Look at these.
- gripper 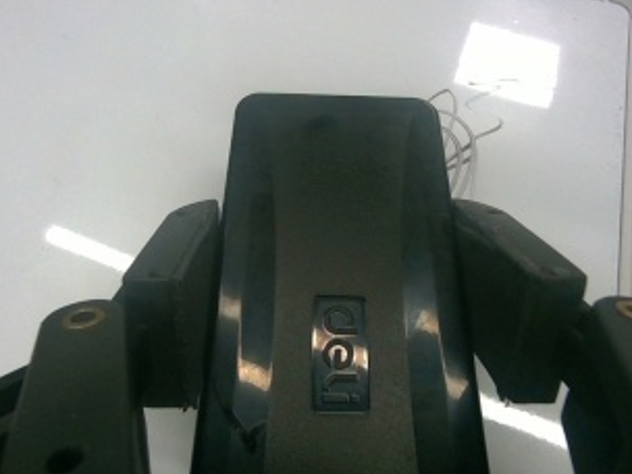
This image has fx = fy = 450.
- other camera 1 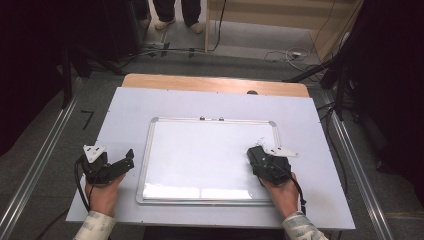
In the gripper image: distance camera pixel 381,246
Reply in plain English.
Close to 8.7 centimeters.
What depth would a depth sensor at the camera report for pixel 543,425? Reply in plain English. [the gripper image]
10.6 centimeters from the camera.
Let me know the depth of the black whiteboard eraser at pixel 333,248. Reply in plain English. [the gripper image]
8.6 centimeters from the camera.
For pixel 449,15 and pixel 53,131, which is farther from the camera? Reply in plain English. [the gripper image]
Pixel 449,15 is further.
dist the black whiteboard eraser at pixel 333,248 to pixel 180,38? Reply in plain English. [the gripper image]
Estimated: 12.1 centimeters.
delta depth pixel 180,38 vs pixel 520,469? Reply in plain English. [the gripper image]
by 6.1 centimeters
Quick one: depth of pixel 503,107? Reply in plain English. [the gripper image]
Close to 15.1 centimeters.
